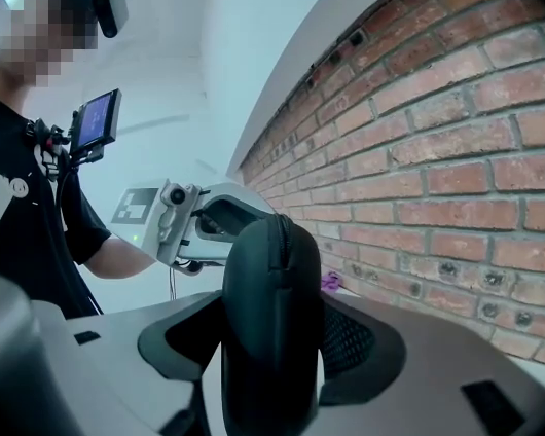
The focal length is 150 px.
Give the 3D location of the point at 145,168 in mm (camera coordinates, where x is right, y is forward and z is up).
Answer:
(-1189, 1166, 466)

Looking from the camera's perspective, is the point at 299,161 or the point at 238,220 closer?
the point at 238,220

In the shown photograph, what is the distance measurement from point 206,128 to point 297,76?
4.356ft

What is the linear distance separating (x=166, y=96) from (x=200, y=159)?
828 mm

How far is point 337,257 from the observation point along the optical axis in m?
0.495

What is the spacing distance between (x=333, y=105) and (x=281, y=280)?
0.452m

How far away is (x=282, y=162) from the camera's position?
2.200 feet

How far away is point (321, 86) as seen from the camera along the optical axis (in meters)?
0.352

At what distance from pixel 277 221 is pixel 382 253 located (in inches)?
14.59

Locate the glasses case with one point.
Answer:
(266, 382)

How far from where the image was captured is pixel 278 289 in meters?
0.080

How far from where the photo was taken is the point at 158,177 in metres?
1.222

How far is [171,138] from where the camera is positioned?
1227 mm

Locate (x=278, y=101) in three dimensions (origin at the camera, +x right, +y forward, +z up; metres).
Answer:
(0.021, 0.445, 0.390)

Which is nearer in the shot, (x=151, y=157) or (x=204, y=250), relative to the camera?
(x=204, y=250)

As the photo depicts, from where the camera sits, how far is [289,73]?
317mm

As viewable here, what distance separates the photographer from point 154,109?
1125 millimetres

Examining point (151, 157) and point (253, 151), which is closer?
point (253, 151)
